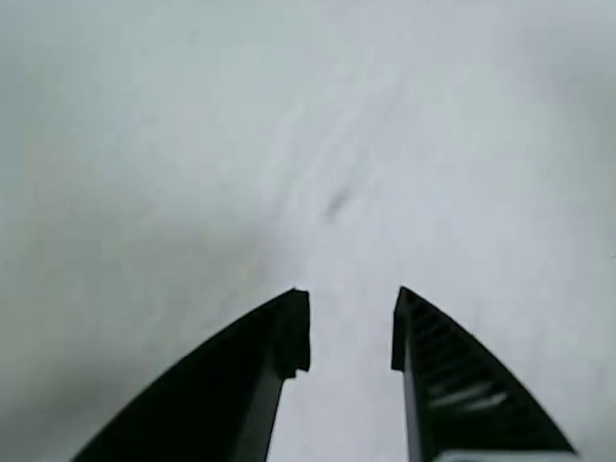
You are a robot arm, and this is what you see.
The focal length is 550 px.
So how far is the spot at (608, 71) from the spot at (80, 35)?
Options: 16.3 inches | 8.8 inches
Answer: 8.8 inches
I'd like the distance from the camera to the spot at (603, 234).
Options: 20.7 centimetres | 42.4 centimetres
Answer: 20.7 centimetres
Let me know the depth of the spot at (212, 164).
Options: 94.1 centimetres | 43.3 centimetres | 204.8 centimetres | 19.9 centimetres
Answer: 19.9 centimetres
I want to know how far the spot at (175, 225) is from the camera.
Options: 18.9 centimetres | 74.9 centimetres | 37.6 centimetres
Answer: 18.9 centimetres
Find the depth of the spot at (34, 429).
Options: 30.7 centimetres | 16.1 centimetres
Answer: 16.1 centimetres
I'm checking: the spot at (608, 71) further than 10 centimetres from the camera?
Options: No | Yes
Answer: Yes
